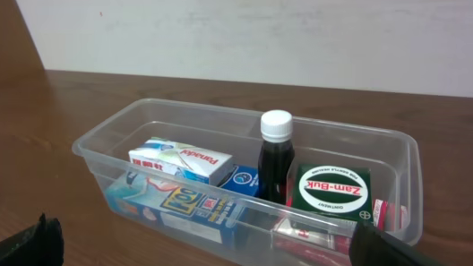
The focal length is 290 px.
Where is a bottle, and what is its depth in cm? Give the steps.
Position in the image: (277, 150)
Opposite edges: (259, 155), (293, 157)
Span in pixels = sqrt((293 - 259)^2 + (157 - 155)^2) = 34 px
Physical span ≈ 3.2 cm
Distance = focal length * physical span / span in pixels = 290 * 3.2 / 34 = 27.3 cm
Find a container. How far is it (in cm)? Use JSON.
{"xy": [215, 128], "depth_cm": 36.1}
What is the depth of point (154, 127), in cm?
40.7
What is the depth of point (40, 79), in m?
0.90
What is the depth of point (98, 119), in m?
0.59
